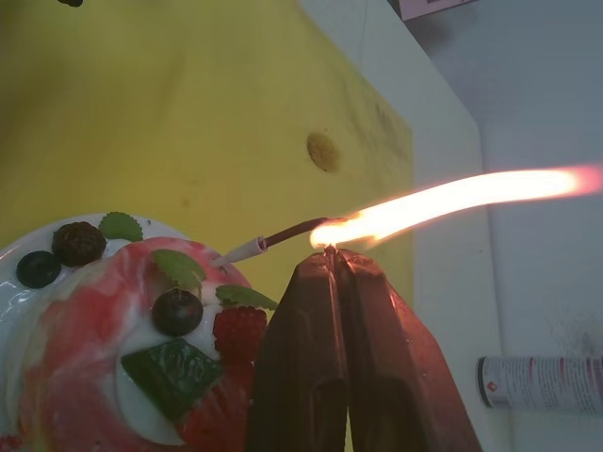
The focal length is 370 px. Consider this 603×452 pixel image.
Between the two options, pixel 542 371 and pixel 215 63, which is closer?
pixel 215 63

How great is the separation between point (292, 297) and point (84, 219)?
13.0cm

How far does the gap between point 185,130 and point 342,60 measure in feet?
0.827

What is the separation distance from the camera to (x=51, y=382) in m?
0.103

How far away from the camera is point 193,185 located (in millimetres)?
225

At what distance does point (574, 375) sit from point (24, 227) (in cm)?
55.1

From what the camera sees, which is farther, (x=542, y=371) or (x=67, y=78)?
(x=542, y=371)

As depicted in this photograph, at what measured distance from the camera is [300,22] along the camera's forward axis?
37.0 centimetres

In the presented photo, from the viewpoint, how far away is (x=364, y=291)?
7.4cm

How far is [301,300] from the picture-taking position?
0.237 feet

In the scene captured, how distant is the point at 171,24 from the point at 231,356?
0.230 m

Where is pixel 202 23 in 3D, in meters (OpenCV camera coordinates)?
(-0.072, -0.147, 0.267)

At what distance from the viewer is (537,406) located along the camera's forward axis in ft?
1.488

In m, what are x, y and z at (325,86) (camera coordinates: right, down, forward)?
(0.025, -0.140, 0.372)

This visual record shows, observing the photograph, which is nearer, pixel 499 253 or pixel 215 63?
pixel 215 63

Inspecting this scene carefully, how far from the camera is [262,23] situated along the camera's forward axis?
0.322 metres

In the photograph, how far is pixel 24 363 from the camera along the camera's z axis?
0.380 ft

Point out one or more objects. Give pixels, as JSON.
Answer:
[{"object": "candle", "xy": [274, 241]}, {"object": "burning match", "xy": [325, 247]}]
